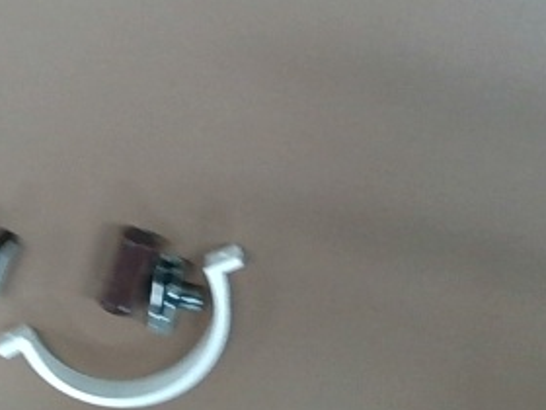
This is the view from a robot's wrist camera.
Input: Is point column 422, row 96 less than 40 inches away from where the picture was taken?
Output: yes
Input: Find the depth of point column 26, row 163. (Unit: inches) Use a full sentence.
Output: Point column 26, row 163 has a depth from the camera of 21 inches.
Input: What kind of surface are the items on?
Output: They are on a plain brown surface.
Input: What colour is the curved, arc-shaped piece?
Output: White
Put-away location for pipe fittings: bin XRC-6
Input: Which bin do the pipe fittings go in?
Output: Bin XRC-6
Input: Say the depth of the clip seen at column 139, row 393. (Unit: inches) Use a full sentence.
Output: Along the camera's viewing axis, the clip seen at column 139, row 393 is 23 inches out.
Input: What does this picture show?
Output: A slightly blurry view of a white half-ring piece beside a dark reddish-brown object with shiny metal parts, with part of another item at the left edge.
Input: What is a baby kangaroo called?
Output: A joey
